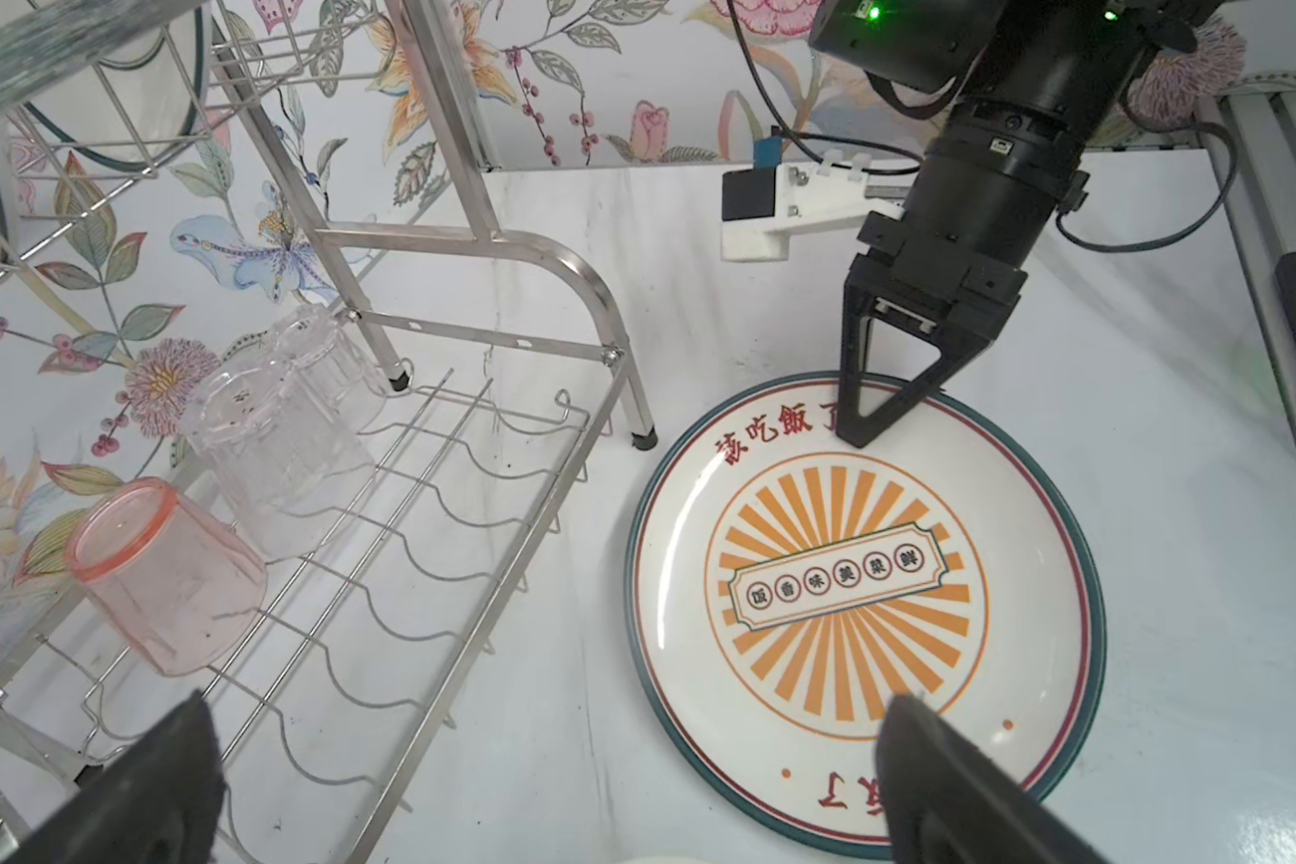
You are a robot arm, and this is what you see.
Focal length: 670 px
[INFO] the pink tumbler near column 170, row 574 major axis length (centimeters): 9.7
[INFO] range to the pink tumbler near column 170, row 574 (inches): 13.3
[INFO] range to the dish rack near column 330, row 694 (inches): 15.2
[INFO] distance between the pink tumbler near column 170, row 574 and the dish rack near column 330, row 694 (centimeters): 11.3
